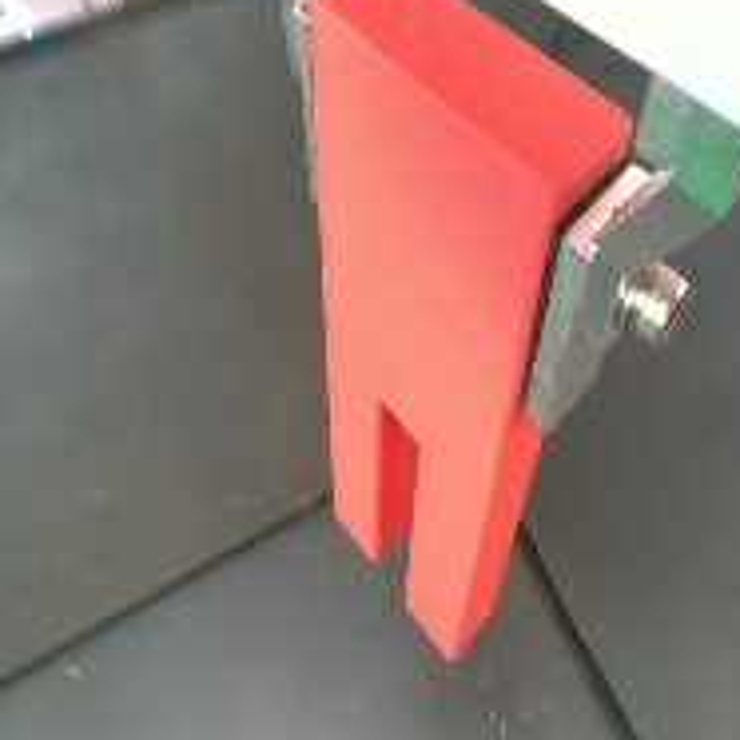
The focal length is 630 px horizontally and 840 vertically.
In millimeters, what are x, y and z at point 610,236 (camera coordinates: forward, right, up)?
(102, 40, 17)

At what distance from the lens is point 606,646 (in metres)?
0.308

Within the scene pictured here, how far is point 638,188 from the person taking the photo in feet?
0.345

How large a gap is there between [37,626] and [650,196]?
338 mm

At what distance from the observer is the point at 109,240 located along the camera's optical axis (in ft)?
1.041

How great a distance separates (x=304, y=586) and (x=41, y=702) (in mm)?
142

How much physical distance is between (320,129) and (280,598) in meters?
0.247

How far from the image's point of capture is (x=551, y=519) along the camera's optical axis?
13.24 inches

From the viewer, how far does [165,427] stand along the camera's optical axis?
1.097 ft

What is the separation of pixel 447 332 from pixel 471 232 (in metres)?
0.023

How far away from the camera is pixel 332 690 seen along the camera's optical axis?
0.323 metres

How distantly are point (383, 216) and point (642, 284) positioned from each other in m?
0.058

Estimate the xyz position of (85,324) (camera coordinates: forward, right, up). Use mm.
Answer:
(318, -142, 17)

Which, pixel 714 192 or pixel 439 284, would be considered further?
pixel 439 284

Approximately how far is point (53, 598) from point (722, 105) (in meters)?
0.347

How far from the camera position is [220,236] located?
1.090 feet

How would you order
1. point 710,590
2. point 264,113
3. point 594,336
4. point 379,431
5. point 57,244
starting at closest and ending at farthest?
point 594,336 < point 379,431 < point 710,590 < point 57,244 < point 264,113

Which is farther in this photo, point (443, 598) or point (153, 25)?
point (153, 25)

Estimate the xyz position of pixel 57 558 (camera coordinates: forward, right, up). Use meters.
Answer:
(0.326, -0.161, -0.073)

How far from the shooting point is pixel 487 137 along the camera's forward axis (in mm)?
109

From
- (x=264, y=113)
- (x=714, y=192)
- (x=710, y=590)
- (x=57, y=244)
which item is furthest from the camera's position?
(x=264, y=113)

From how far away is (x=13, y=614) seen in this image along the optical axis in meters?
0.323

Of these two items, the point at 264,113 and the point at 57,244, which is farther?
the point at 264,113
